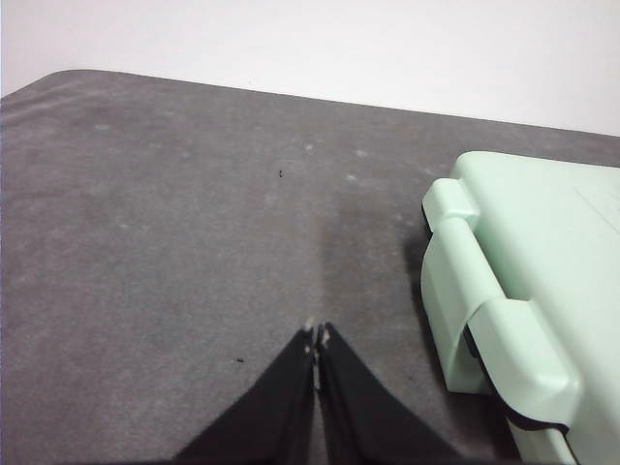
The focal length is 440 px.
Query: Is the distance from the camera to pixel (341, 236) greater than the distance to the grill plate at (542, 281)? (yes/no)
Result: Yes
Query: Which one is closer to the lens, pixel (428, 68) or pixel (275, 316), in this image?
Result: Pixel (275, 316)
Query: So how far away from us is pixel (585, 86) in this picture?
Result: 673mm
